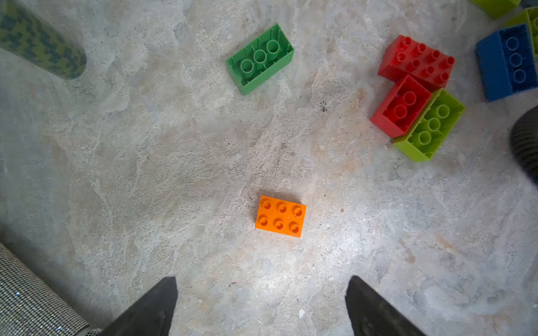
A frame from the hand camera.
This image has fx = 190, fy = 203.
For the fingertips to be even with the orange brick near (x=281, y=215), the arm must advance 8.9 centimeters.
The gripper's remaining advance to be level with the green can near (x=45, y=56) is 13.8 centimeters.
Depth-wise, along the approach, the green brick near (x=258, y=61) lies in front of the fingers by 16.2 centimeters.
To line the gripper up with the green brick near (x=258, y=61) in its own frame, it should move 0.3 centimeters to the left and 9.9 centimeters up.
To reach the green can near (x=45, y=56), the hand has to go left.
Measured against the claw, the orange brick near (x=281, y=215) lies right.
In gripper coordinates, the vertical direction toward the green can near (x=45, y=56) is up.
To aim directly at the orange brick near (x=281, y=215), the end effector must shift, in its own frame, down.
